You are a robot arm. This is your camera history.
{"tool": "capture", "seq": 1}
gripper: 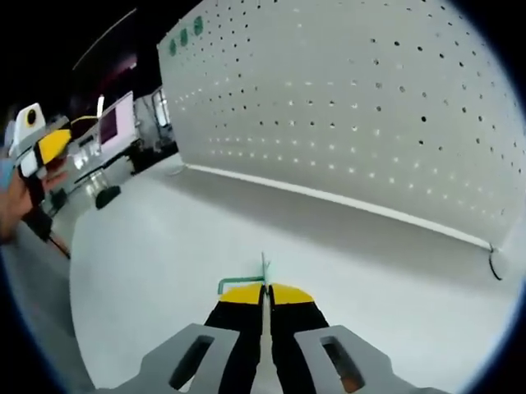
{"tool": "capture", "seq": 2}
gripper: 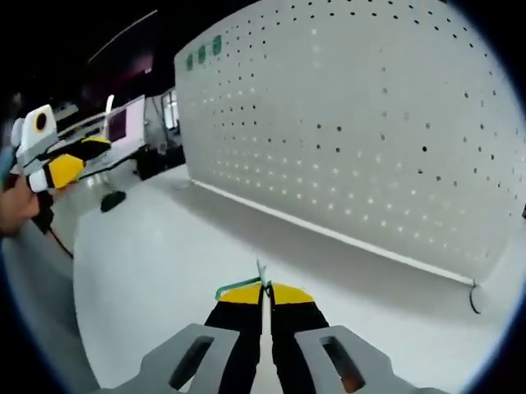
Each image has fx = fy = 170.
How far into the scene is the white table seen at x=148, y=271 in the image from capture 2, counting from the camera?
0.192 m
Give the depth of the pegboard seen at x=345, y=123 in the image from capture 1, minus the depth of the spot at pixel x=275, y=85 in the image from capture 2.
-0.032 m
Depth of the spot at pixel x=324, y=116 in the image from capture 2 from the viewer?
0.178 m
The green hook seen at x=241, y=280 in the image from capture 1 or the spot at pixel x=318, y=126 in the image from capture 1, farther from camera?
the spot at pixel x=318, y=126 in the image from capture 1
